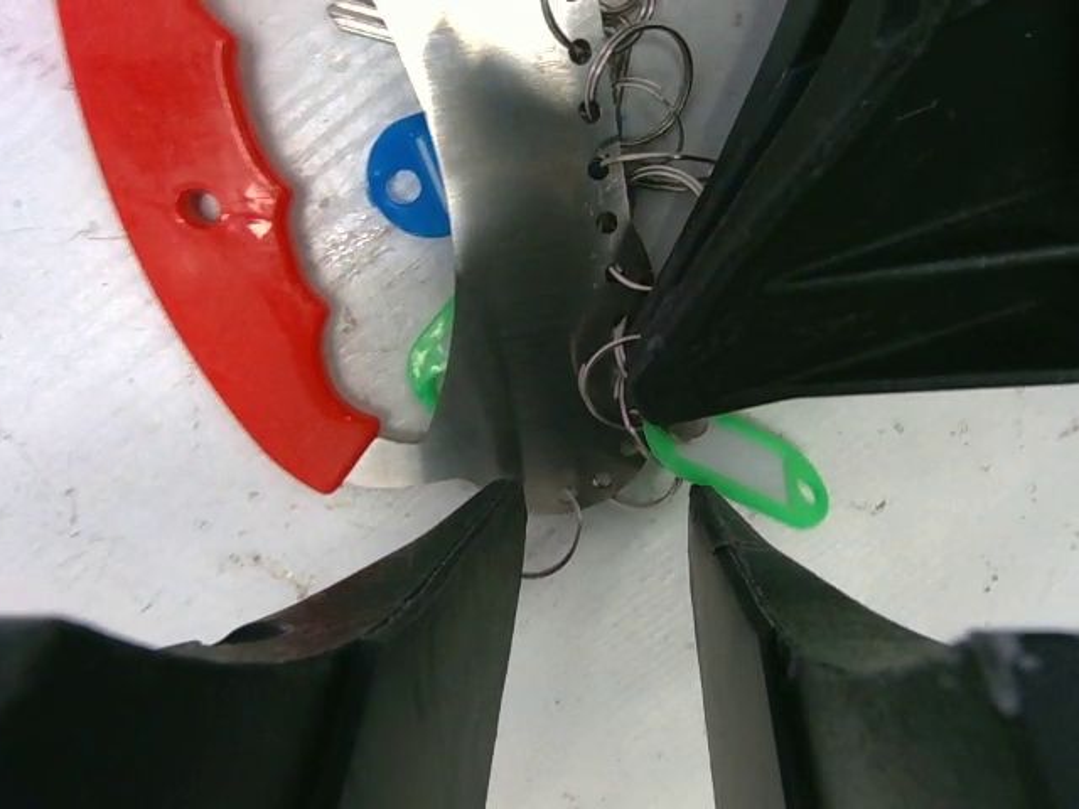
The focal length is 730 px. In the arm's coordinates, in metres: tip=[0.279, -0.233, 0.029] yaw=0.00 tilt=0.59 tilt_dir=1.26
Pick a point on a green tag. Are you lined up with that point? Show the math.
Green tag: pixel (740, 459)
Going straight down, the gripper lands at: (595, 470)
Offset right in the picture ≈ 0.035 m
Offset up in the picture ≈ -0.001 m
Picture right, in the arm's axes = (cos(yaw), sin(yaw)) = (cos(0.00), sin(0.00)) = (1.000, 0.000)
Picture up, in the arm's axes = (-sin(yaw), cos(yaw)) = (0.000, 1.000)
Move = offset right × picture right + offset up × picture up = 0.035 × (1.000, 0.000) + (-0.001) × (0.000, 1.000) = (0.035, -0.001) m
Goal = tip + move = (0.279, -0.233) + (0.035, -0.001) = (0.314, -0.234) m
Distance to move = √(0.035² + (-0.001)²) = 0.035 m
Lined up (within 0.02 m)? 0.035 ≥ 0.02, so no
